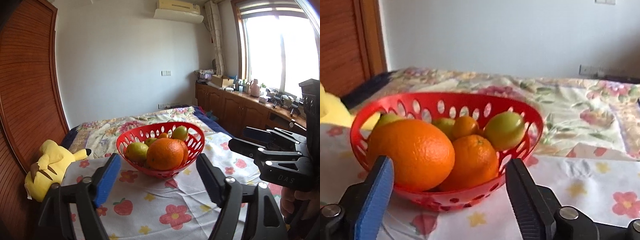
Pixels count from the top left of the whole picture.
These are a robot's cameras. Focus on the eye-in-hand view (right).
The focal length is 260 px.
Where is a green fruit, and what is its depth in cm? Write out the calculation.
Pixel: (504, 129)
Endpoints: (495, 115), (517, 145)
Size in the image = sqrt((517 - 495)**2 + (145 - 115)**2) = 37 px
Physical size ~ 4.8 cm
Depth = focal length * physical size / size in the image = 260 * 4.8 / 37 = 33.7 cm
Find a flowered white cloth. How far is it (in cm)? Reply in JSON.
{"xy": [582, 194], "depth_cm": 30.2}
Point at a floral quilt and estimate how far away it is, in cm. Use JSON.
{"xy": [561, 93], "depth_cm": 116.9}
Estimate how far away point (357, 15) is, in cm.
124.4
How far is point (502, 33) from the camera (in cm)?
203.5
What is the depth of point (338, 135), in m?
0.485
